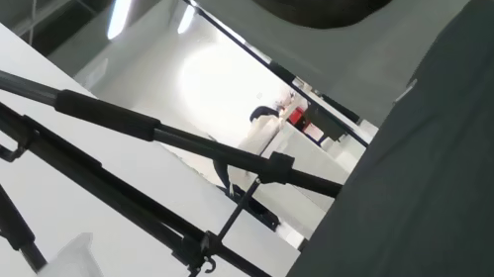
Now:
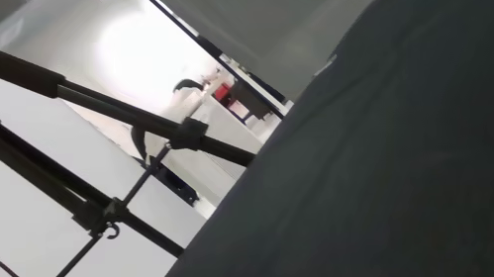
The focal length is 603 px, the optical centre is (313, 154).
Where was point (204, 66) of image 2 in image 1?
[278, 92]
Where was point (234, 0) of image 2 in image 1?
[306, 28]
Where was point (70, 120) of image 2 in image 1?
[157, 153]
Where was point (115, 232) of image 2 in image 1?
[211, 266]
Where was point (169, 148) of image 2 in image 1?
[259, 183]
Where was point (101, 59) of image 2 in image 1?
[181, 92]
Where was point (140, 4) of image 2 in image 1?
[214, 37]
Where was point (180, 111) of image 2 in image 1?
[260, 139]
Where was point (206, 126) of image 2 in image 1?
[292, 159]
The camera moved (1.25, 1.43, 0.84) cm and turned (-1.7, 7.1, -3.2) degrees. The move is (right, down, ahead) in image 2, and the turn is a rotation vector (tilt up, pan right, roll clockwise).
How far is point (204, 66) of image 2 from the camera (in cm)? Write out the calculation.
In image 1: (278, 92)
Lens distortion: small
Corrected for the turn = (278, 92) rotated by (1.7, -7.1, 3.2) degrees = (206, 69)
Shift in y = 69 − 66 = 3 px, too small to triangulate
Depth ≈ 730.9 cm
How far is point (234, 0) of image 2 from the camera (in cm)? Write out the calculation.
In image 1: (306, 28)
Lens distortion: small
Corrected for the turn = (306, 28) rotated by (1.7, -7.1, 3.2) degrees = (238, 6)
Shift in y = 6 − 0 = 6 px, too small to triangulate
Depth ≈ 199.7 cm
